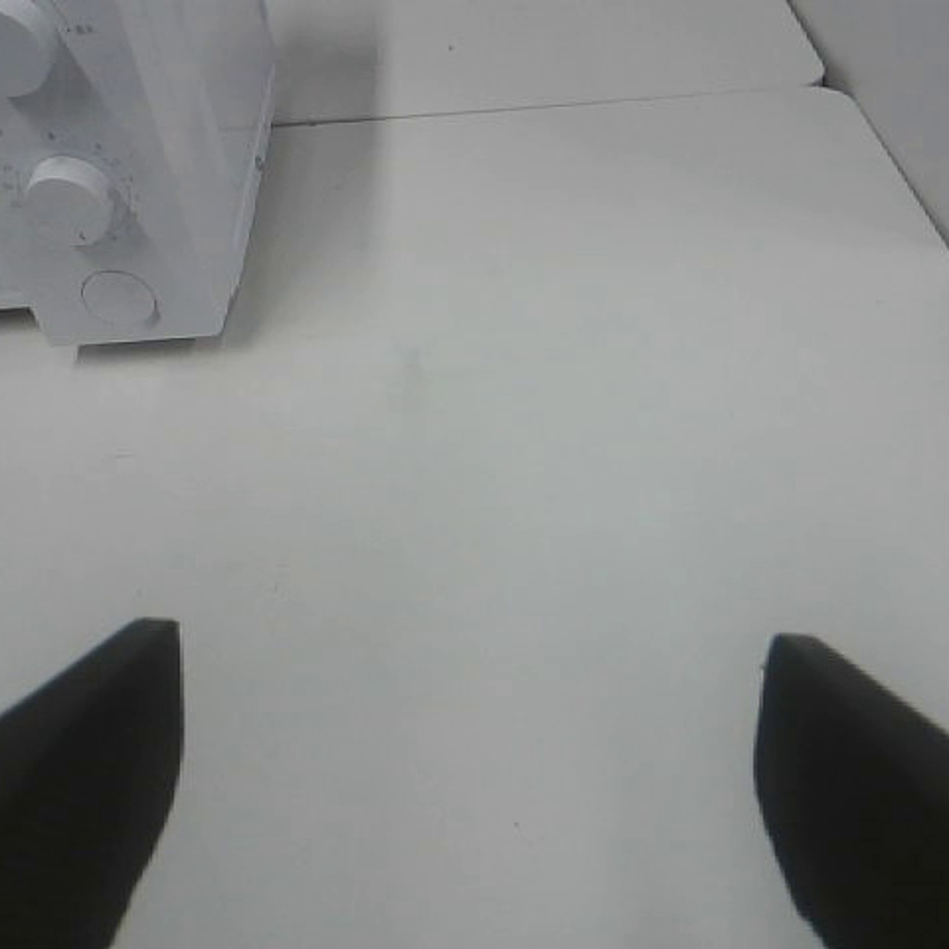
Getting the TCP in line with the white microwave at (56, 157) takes 18.6cm left and 3.6cm up.
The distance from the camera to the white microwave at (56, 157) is 44.4cm.
